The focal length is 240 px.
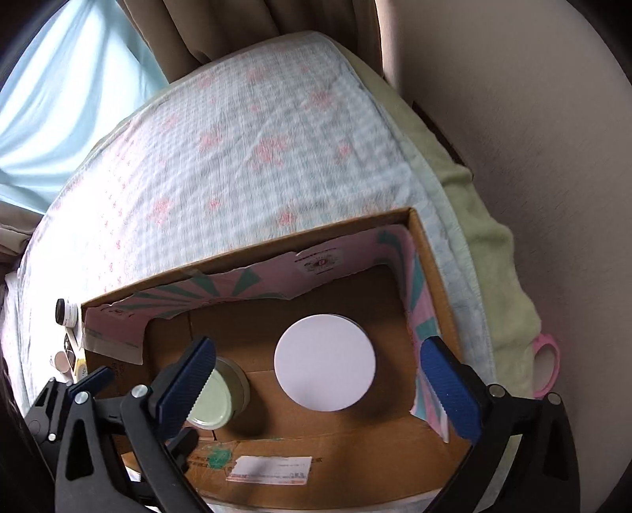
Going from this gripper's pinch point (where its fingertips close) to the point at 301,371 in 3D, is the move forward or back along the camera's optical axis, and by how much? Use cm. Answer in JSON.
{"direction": "forward", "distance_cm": 2.2}

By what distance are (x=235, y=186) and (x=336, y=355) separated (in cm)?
21.8

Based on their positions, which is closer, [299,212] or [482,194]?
[299,212]

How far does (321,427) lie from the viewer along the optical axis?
7.45 inches

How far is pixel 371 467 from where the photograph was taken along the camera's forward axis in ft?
0.387

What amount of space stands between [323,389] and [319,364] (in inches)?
0.70

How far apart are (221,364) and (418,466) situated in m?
0.180

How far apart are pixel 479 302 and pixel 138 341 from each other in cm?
36.4

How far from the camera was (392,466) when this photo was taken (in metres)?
0.113

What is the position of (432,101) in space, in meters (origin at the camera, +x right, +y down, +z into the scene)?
(0.255, -0.370, 0.392)

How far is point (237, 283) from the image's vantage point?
0.162 m

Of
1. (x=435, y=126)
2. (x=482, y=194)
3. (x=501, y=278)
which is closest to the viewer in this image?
(x=501, y=278)

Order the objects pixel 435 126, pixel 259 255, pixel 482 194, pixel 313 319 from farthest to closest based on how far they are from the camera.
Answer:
pixel 435 126, pixel 482 194, pixel 313 319, pixel 259 255

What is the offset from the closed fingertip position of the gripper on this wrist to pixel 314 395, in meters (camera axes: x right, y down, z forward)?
(-0.002, 0.047, 0.017)

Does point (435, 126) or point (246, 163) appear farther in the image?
point (435, 126)

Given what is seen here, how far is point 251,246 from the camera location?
12.9cm

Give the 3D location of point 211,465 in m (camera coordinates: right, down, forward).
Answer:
(-0.089, 0.166, 0.140)

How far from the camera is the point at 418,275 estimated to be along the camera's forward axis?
0.412ft

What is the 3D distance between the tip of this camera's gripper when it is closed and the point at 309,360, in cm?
3.3

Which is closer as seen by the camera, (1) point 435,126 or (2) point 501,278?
(2) point 501,278

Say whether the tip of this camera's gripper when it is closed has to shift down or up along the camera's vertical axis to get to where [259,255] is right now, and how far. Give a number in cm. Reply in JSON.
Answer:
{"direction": "up", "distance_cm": 4.5}

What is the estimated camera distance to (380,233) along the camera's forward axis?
13.4cm

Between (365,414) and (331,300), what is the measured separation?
0.360 ft

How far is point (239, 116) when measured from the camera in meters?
0.287

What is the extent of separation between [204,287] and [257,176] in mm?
152

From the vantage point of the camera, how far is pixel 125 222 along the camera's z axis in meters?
0.291

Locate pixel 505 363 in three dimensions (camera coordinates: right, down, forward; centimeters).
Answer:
(19.0, 9.4, 17.4)
